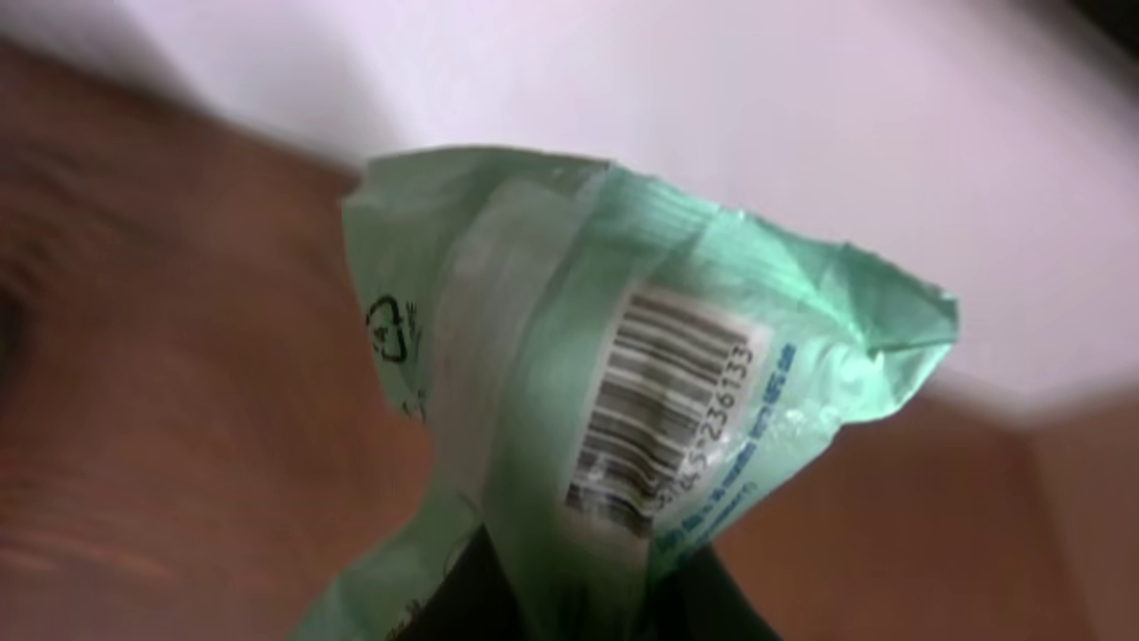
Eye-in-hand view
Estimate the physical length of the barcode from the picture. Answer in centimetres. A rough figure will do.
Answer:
3 centimeters
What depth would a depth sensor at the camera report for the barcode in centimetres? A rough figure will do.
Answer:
7 centimeters
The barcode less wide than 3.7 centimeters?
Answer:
Yes
